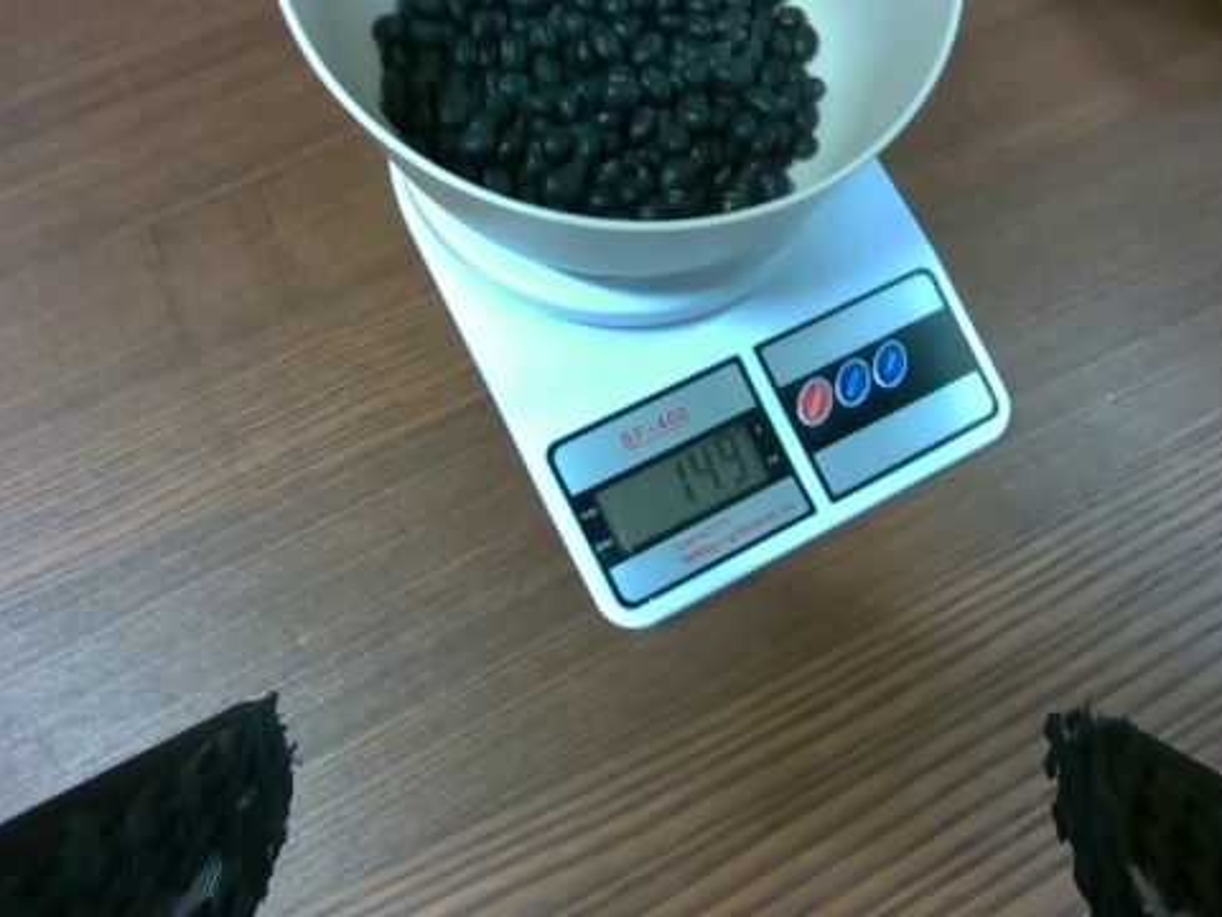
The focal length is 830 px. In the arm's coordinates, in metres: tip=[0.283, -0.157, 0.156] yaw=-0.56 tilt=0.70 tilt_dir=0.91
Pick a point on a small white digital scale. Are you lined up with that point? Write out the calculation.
Small white digital scale: at (716, 431)
Spot straight below the gripper: (642, 693)
Error right in the picture ≈ 0.020 m
Error up in the picture ≈ 0.079 m
Picture right, in the arm's axes = (cos(yaw), sin(yaw)) = (cos(-0.56), sin(-0.56)) = (0.847, -0.531)
Picture up, in the arm's axes = (-sin(yaw), cos(yaw)) = (0.531, 0.847)
Move = error right × picture right + error up × picture up = 0.020 × (0.847, -0.531) + 0.079 × (0.531, 0.847) = (0.059, 0.056) m
Goal = tip + move = (0.283, -0.157) + (0.059, 0.056) = (0.342, -0.101) m
Length of the move = √(0.059² + 0.056²) = 0.081 m
Lined up (within 0.02 m)? 0.081 ≥ 0.02, so no
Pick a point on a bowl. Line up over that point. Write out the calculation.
Bowl: at (884, 39)
Spot straight below the gripper: (642, 693)
Error right in the picture ≈ 0.062 m
Error up in the picture ≈ 0.182 m
Picture right, in the arm's axes = (cos(yaw), sin(yaw)) = (cos(-0.56), sin(-0.56)) = (0.847, -0.531)
Picture up, in the arm's axes = (-sin(yaw), cos(yaw)) = (0.531, 0.847)
Move = error right × picture right + error up × picture up = 0.062 × (0.847, -0.531) + 0.182 × (0.531, 0.847) = (0.149, 0.121) m
Goal = tip + move = (0.283, -0.157) + (0.149, 0.121) = (0.432, -0.036) m
Length of the move = √(0.149² + 0.121²) = 0.192 m
Lined up to begin with (within 0.02 m)? 0.192 ≥ 0.02, so no
